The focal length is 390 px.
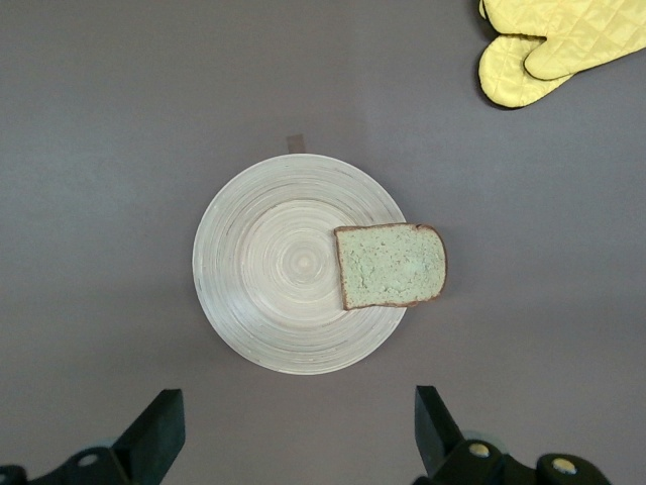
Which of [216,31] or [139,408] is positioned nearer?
[216,31]

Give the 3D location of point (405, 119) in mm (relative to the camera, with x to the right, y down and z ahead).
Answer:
(111, -178, 546)

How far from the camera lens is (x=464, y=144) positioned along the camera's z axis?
54.8 cm

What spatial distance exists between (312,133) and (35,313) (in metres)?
0.484

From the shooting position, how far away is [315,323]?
56.1cm

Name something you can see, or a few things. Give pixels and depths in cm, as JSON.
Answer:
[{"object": "plate", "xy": [263, 274], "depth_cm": 56.0}, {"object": "bread", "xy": [391, 265], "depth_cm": 51.5}]

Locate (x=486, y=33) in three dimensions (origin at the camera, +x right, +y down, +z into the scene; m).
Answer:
(0.219, -0.292, 0.532)

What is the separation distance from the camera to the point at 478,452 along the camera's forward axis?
102 millimetres

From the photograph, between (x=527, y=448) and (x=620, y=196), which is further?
(x=527, y=448)

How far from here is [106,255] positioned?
0.565 metres

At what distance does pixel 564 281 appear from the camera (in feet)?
1.863

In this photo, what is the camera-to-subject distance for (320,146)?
55.3cm

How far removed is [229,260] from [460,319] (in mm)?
346

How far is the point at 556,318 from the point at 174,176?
0.594 metres

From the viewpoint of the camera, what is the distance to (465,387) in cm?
58.5

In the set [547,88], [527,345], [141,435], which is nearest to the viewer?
[141,435]

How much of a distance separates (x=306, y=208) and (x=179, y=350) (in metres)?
0.285

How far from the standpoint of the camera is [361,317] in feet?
1.808
